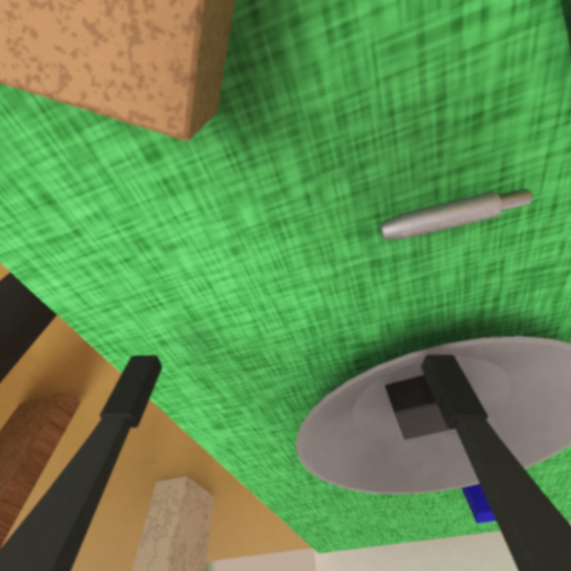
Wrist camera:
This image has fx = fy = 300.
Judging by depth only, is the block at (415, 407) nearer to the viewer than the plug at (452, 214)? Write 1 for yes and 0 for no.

0

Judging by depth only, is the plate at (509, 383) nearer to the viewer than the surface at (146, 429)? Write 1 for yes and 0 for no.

1

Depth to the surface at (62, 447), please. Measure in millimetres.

Estimated at 1924 mm.

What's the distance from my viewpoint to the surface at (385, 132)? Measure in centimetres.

About 9.0 cm from the camera.

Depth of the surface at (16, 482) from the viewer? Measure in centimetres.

Somewhere near 124.9 cm.

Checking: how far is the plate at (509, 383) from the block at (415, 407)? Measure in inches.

I'd say 2.4 in.

